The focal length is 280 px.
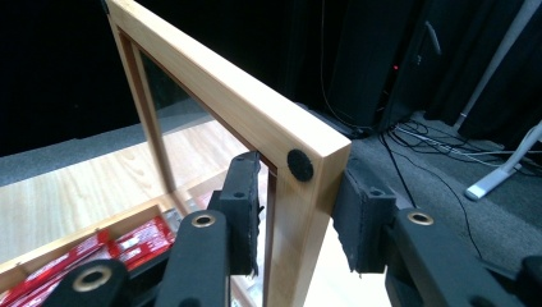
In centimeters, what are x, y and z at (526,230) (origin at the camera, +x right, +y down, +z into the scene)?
(117.0, 35.5, 126.6)

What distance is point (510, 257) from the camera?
114.8cm

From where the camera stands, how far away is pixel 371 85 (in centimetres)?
148.0

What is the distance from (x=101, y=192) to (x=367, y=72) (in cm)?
136.3

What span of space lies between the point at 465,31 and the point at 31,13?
2.07 metres

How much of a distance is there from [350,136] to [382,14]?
69.1 cm

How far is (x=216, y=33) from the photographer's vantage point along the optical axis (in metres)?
1.36

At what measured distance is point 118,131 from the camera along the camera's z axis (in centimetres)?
149.4

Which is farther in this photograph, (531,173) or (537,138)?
(531,173)

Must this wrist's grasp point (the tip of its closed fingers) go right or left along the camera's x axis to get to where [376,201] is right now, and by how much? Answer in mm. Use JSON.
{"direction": "right", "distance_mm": 18}

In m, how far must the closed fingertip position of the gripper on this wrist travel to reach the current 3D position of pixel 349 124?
1.65

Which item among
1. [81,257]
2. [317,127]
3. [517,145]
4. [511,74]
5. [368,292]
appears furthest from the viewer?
[517,145]

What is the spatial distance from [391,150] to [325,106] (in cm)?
47.6

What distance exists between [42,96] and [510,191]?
7.590 feet

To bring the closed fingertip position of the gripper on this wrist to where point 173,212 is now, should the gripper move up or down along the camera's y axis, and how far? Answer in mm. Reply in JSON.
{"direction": "down", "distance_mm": 65}

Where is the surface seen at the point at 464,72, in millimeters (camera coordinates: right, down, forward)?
(1175, -491, 1669)

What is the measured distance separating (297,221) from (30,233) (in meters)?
0.45

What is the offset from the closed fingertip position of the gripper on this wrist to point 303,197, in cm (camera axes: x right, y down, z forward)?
(0.2, 0.8, -2.4)

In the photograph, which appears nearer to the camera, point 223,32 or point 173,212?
point 173,212

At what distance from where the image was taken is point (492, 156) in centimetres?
168.2

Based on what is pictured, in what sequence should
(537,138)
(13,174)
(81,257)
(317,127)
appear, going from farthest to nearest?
(537,138)
(13,174)
(81,257)
(317,127)

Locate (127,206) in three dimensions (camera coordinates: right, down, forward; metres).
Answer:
(-0.218, 0.081, 0.421)

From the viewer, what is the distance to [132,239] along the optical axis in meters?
0.32

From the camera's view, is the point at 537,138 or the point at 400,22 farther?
the point at 537,138

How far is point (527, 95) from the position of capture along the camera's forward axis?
1.53m

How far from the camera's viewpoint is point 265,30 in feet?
4.76

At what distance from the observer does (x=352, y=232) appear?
7.9cm
